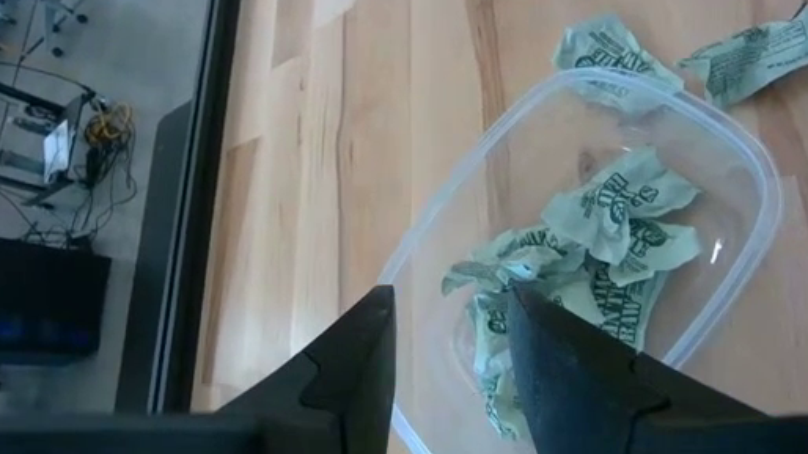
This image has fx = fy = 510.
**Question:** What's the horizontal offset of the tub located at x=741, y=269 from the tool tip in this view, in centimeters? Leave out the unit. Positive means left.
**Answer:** -10.2

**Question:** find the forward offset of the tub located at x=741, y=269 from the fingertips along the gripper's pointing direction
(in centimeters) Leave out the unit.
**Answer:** 5.7

